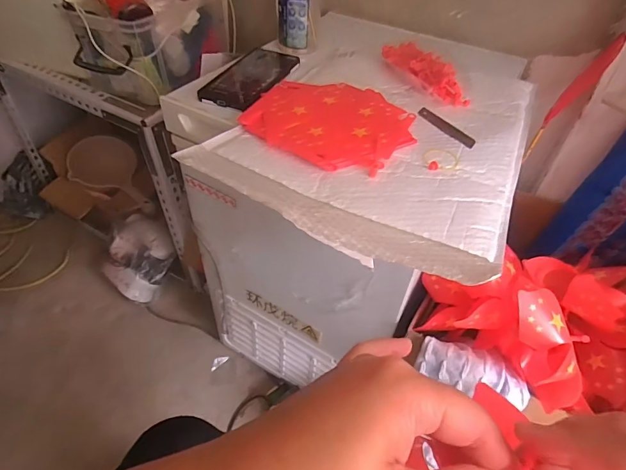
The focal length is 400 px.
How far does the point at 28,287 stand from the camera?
3.510ft

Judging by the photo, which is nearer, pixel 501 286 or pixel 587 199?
pixel 501 286

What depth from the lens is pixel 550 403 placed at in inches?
17.93

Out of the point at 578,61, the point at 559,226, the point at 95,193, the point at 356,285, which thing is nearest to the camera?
the point at 356,285

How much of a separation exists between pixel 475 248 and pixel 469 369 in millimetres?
218

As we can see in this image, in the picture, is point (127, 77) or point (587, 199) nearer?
point (587, 199)

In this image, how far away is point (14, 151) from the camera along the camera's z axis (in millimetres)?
1202

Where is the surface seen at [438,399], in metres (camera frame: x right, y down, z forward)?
(0.049, 0.065, 0.157)

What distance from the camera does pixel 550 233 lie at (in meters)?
0.746

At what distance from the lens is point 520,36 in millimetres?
671

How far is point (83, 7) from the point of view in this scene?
730 mm

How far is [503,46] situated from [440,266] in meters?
0.561

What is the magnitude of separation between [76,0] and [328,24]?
45.8 centimetres

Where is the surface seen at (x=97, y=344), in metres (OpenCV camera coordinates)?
(-0.510, 0.259, 0.946)

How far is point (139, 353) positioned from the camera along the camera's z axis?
930 mm

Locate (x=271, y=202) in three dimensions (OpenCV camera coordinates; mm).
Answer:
(-37, -29, 355)

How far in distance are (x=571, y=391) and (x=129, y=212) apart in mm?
1021

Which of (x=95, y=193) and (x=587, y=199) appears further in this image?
(x=95, y=193)

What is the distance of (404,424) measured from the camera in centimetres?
15.1

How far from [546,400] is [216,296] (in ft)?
1.897

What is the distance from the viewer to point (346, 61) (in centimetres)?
60.5

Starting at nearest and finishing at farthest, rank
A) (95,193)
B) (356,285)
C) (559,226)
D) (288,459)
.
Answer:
(288,459), (356,285), (559,226), (95,193)

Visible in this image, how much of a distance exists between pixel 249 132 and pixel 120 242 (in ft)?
2.377
